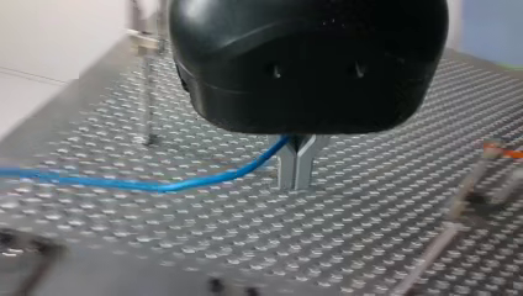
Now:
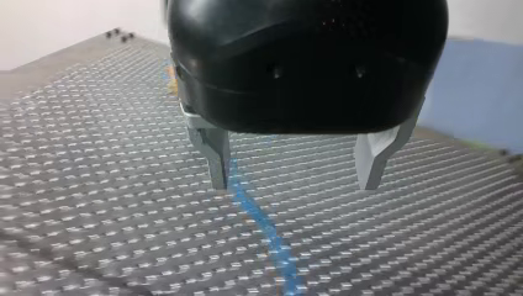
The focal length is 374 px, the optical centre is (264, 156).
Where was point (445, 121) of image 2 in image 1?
[473, 51]
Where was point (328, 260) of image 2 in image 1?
[421, 159]
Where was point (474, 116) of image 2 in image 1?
[499, 44]
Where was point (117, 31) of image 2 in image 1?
out of view
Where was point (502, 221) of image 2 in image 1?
out of view
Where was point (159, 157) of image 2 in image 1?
hidden
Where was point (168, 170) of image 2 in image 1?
hidden
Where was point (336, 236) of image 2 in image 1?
[420, 143]
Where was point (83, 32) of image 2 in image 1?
out of view
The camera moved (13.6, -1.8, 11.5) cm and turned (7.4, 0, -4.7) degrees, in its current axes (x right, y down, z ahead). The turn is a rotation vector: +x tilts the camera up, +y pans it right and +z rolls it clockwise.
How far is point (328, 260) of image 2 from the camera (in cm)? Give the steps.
Same point in image 1: (421, 159)
Lens distortion: small
Without the rotation = (421, 159) rotated by (-7.4, 0, 4.7) degrees = (420, 221)
Parallax in x = 420 − 328 = 92 px
Pixels from centre = 420 − 264 = 156 px
Depth = (focal length × move right − pixels from centre × move ahead) ÷ parallax = (374 × 13.6 − 156 × 11.5) ÷ 92 = (5086.4 − 1794) ÷ 92 = 3292.4 ÷ 92 = 35.8 cm
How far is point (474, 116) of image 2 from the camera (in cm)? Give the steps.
Same point in image 1: (499, 44)
Lens distortion: small
Without the rotation = (499, 44) rotated by (-7.4, 0, 4.7) degrees = (499, 114)
Parallax in x = 499 − 474 = 25 px
Pixels from centre = 499 − 264 = 235 px
Depth = (focal length × move right − pixels from centre × move ahead) ÷ parallax = (374 × 13.6 − 235 × 11.5) ÷ 25 = (5086.4 − 2702.5) ÷ 25 = 2383.9 ÷ 25 = 95.4 cm
